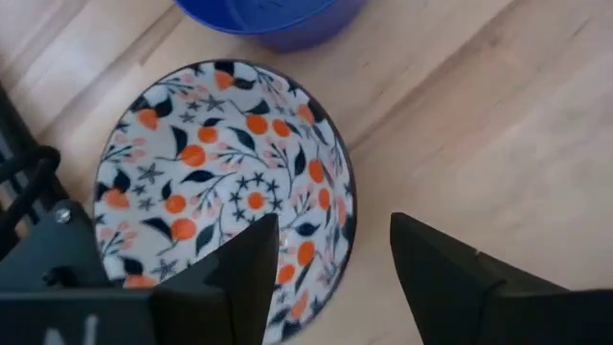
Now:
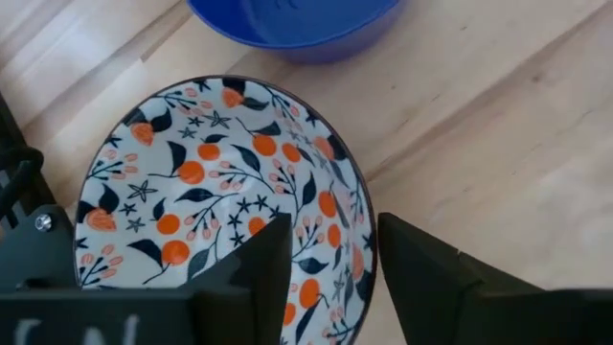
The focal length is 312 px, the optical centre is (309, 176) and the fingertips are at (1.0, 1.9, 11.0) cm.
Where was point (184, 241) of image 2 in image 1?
[190, 219]
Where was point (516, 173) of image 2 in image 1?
[483, 129]
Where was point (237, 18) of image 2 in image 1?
[221, 15]
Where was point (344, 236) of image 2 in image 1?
[331, 195]
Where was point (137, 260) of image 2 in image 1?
[149, 235]
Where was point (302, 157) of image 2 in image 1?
[290, 131]
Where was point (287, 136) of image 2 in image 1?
[275, 112]
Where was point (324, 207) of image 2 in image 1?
[313, 175]
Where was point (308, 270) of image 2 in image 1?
[304, 233]
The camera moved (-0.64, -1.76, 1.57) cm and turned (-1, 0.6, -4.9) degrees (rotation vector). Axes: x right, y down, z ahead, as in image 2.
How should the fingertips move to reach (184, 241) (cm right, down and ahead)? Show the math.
Same point in image 1: (190, 219)
Lens distortion: small
Without the rotation = (190, 219) rotated by (1, -0.6, 4.9) degrees = (183, 203)
Shift in y = 203 - 241 = -38 px
Pixels from centre = 203 - 176 = 27 px
Depth = (focal length * move down - pixels from centre * move ahead) / shift = (312 * (-1.76) - 27 * 1.57) / (-38) = (-549.12 - 42.39) / (-38) = -591.51 / (-38) = 15.6 cm
Right of the camera = (x - centre x) * depth / focal length = (184 - 309) * 15.6 / 312 = -6.2 cm
Down from the camera = (y - centre y) * depth / focal length = (241 - 176) * 15.6 / 312 = 3.2 cm
Offset = (right, down, depth) - fingertips = (-6.2, 3.2, 15.6) - (1.0, 1.9, 11.0) = (-7.2, 1.3, 4.6) cm
Would the fingertips close on that exact spot? no
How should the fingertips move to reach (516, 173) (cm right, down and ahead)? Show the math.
Same point in image 1: (483, 129)
Lens distortion: small
Without the rotation = (483, 129) rotated by (1, -0.6, 4.9) degrees = (483, 139)
Shift in y = 139 - 173 = -34 px
Pixels from centre = 139 - 176 = -37 px
Depth = (focal length * move down - pixels from centre * move ahead) / shift = (312 * (-1.76) - (-37) * 1.57) / (-34) = (-549.12 - (-58.09)) / (-34) = -491.03 / (-34) = 14.4 cm
Right of the camera: about 9.7 cm
Down from the camera: about -0.1 cm
Offset = (right, down, depth) - fingertips = (9.7, -0.1, 14.4) - (1.0, 1.9, 11.0) = (8.7, -2.0, 3.4) cm
Would the fingertips close on that exact spot? no
